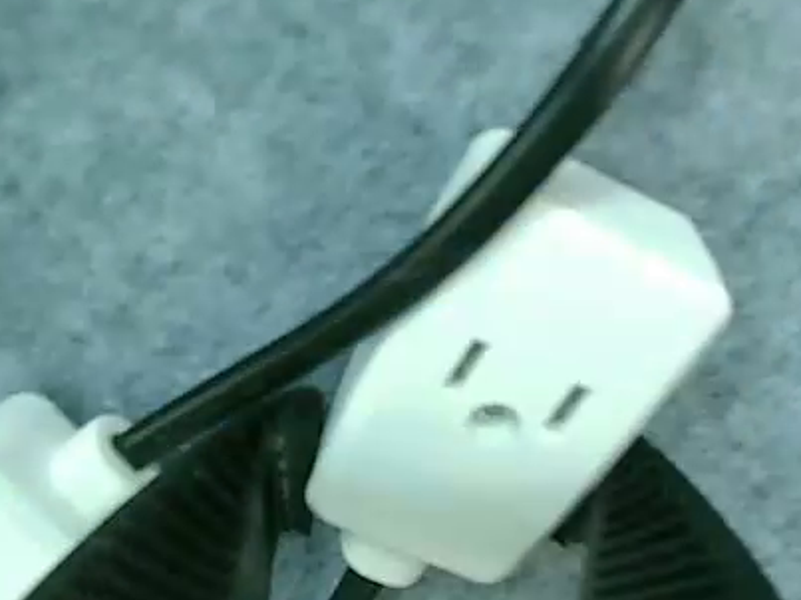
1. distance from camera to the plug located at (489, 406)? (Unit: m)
I'd say 0.112 meters.
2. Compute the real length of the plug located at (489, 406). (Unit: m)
I make the plug located at (489, 406) about 0.067 meters.
